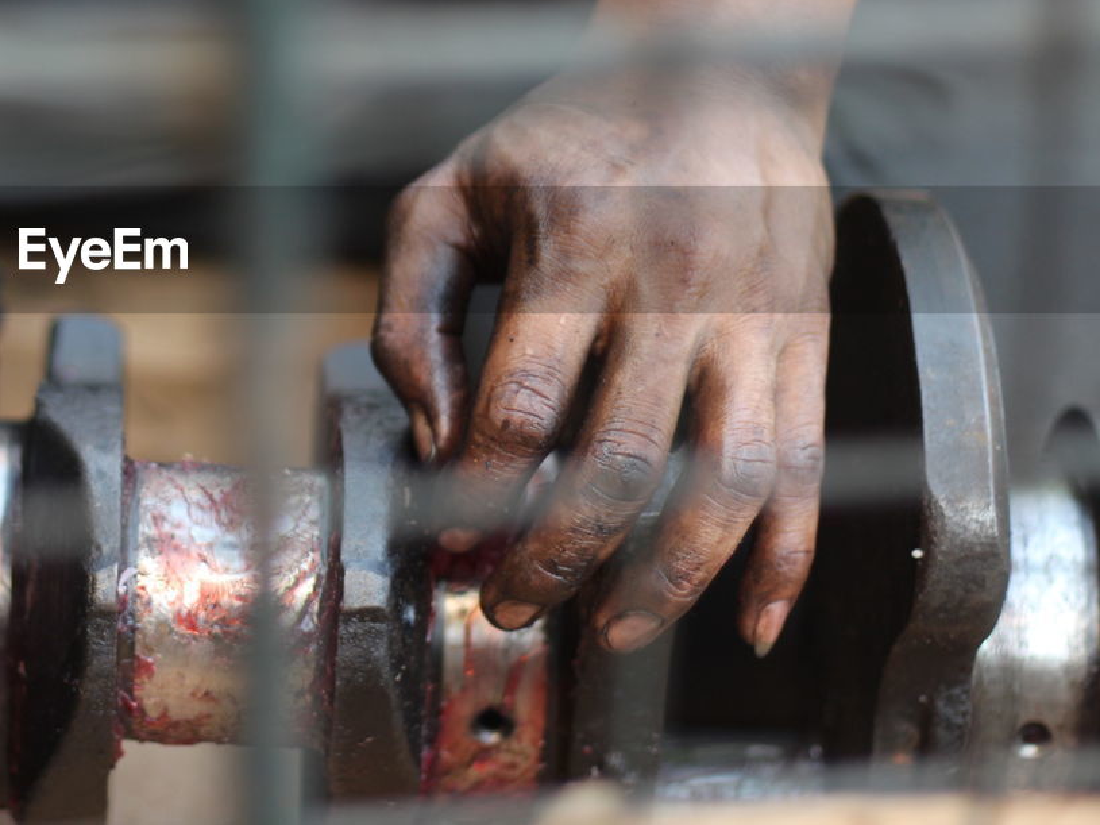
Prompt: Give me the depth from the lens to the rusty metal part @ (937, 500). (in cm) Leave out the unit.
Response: 71.8

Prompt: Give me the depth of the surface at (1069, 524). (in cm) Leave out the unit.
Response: 77.4

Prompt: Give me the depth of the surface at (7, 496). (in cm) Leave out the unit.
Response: 77.3

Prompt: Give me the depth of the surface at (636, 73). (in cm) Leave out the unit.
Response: 75.2

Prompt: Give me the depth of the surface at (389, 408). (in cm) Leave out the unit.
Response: 76.1

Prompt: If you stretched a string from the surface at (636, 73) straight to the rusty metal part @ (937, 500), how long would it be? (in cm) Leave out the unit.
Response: 14.6

